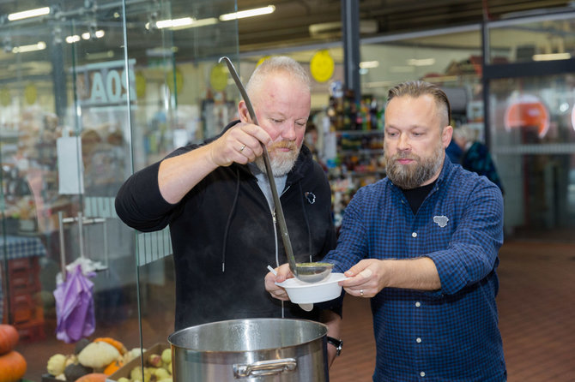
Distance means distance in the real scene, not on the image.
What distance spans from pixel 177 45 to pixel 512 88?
289 inches

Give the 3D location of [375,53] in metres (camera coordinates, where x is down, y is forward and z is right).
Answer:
(-2.60, 12.64, 1.66)

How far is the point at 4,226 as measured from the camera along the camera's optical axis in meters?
4.72

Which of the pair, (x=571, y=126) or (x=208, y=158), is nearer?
(x=208, y=158)

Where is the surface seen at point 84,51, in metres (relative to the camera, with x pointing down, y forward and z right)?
(-0.91, 4.34, -1.32)

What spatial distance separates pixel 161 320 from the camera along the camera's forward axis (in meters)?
4.12

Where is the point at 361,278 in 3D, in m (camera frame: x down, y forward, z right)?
(0.20, 1.54, 0.17)

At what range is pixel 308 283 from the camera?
5.29 feet

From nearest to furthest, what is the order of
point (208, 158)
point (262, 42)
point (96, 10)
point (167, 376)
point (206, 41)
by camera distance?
1. point (208, 158)
2. point (167, 376)
3. point (96, 10)
4. point (206, 41)
5. point (262, 42)

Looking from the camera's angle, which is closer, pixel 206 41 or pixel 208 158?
pixel 208 158

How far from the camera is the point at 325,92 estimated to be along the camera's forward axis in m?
13.6

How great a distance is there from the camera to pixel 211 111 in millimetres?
5887

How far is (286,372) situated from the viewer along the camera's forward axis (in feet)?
4.71

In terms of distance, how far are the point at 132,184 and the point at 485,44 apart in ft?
33.3

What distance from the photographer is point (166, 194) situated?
1760 millimetres

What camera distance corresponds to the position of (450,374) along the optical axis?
183 centimetres

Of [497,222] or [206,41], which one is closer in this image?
[497,222]

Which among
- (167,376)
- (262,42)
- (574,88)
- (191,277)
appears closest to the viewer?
(191,277)

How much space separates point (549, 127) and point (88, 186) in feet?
26.8

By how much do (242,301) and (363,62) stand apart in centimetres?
1129

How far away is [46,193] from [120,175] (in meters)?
0.51

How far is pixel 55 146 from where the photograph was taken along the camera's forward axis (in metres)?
4.53

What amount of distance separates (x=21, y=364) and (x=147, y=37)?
7.67 feet
